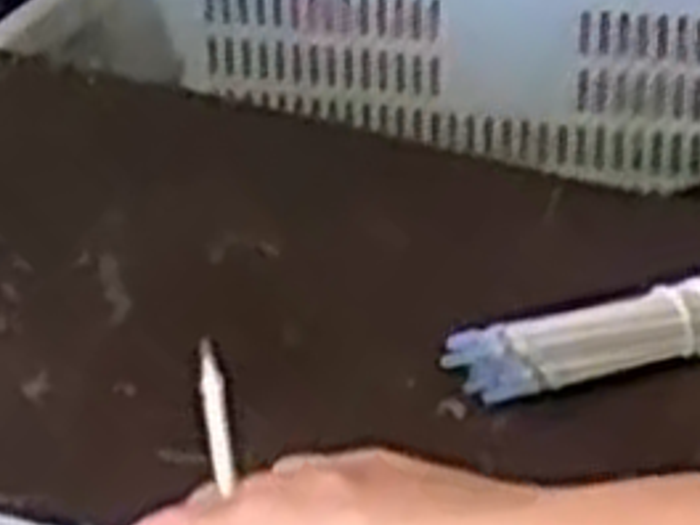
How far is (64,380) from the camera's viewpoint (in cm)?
68.0

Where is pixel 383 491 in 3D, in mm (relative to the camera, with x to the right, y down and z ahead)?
(7, 49, 444)

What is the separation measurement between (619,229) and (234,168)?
0.519 feet

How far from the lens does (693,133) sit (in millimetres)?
1521

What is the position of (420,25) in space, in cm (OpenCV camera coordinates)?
(5.3, -17.9, 154.6)

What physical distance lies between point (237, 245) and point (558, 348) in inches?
6.22

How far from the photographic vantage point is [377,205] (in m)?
0.76

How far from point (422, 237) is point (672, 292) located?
0.336 ft

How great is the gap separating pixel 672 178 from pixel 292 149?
0.77m

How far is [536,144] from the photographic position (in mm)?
1585

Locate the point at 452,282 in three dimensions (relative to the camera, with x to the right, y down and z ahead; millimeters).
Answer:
(35, 7, 711)

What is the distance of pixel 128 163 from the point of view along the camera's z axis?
0.85m

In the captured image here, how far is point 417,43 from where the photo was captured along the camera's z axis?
155.5cm

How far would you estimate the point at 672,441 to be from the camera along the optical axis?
65.2 centimetres

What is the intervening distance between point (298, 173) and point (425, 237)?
0.310 ft

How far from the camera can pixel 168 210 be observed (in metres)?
0.80

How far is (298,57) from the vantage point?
1587mm
